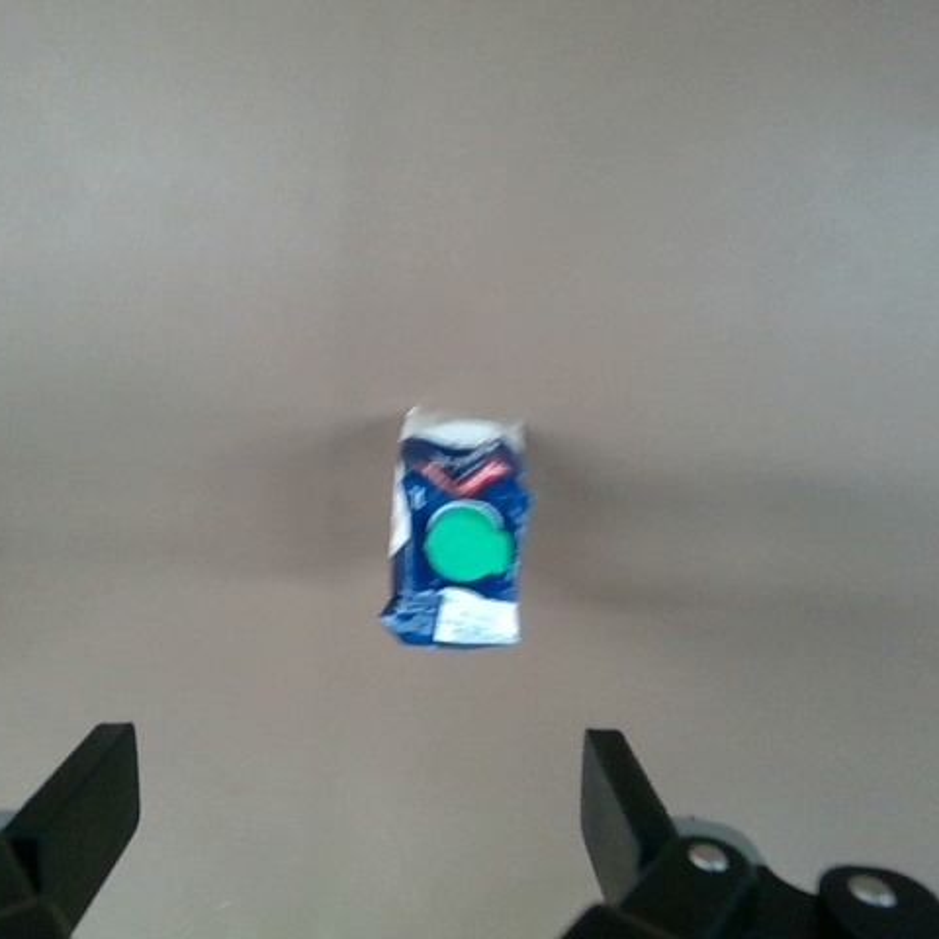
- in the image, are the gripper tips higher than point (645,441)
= no
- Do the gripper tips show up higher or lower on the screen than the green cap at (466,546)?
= lower
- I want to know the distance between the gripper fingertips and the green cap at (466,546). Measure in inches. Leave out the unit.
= 6.5
